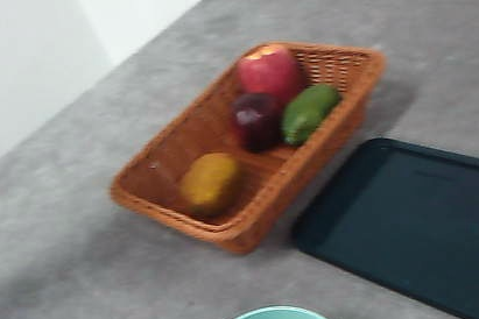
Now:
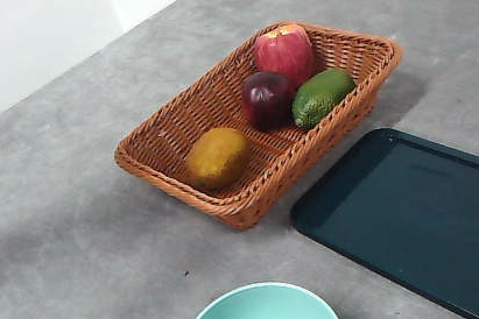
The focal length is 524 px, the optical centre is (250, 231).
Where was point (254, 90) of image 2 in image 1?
[242, 112]
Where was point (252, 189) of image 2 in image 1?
[248, 212]
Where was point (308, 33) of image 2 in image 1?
[290, 51]
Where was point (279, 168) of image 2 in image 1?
[273, 188]
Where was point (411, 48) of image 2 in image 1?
[396, 55]
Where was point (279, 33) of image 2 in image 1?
[261, 54]
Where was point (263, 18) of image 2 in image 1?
[247, 40]
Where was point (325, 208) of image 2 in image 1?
[325, 225]
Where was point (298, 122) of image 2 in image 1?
[289, 140]
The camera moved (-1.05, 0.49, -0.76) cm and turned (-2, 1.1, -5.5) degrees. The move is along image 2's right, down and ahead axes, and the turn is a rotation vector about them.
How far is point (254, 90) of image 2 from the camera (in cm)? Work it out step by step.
Same point in image 1: (242, 112)
Lens distortion: small
With the camera's turn undone = (242, 112) rotated by (2, -1.1, 5.5) degrees = (244, 92)
Disparity in x = 244 - 254 = -10 px
Pixels from centre = 244 - 250 = -6 px
Depth = (focal length * move right - pixels from centre * move ahead) / disparity = (524 * (-1.05) - (-6) * (-0.76)) / (-10) = (-550.2 - 4.56) / (-10) = -554.76 / (-10) = 55.5 cm
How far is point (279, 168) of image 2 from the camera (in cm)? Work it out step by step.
Same point in image 1: (273, 188)
Lens distortion: small
With the camera's turn undone = (273, 188) rotated by (2, -1.1, 5.5) degrees = (268, 172)
Disparity in x = 268 - 279 = -11 px
Pixels from centre = 268 - 250 = 18 px
Depth = (focal length * move right - pixels from centre * move ahead) / disparity = (524 * (-1.05) - 18 * (-0.76)) / (-11) = (-550.2 - (-13.68)) / (-11) = -536.52 / (-11) = 48.8 cm
